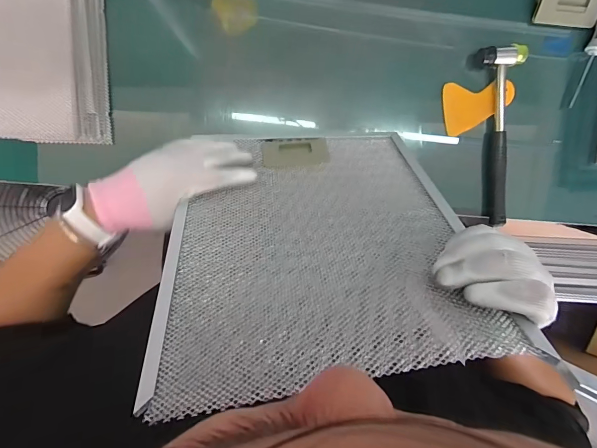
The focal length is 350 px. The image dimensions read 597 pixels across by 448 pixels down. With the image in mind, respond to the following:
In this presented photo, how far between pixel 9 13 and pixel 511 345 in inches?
24.37

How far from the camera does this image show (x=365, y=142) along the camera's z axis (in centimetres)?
46.8

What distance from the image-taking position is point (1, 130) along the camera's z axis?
43.1 centimetres

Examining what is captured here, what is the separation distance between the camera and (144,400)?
9.70 inches

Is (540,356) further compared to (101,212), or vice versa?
(101,212)

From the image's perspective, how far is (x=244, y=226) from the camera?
1.202 ft

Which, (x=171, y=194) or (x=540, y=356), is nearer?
(x=540, y=356)

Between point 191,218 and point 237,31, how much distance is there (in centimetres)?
77.0

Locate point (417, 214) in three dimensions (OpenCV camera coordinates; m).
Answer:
(0.119, -0.010, 0.350)

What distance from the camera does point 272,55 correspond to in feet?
3.179

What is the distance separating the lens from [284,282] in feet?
1.010

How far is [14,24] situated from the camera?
16.63 inches

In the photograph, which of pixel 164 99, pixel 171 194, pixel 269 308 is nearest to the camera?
pixel 269 308

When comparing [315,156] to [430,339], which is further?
[315,156]

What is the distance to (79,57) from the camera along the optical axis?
42.3cm

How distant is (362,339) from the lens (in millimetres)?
250

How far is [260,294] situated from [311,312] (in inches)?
1.99

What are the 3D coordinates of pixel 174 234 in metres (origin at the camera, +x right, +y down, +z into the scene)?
(-0.125, 0.010, 0.351)

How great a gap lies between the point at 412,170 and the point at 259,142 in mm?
200

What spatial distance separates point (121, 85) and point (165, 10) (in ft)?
0.717

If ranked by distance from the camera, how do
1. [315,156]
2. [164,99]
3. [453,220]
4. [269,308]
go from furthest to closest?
1. [164,99]
2. [315,156]
3. [453,220]
4. [269,308]

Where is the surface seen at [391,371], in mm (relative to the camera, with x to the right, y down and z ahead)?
(60, 96, 227)

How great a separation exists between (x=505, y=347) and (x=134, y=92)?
0.988 meters
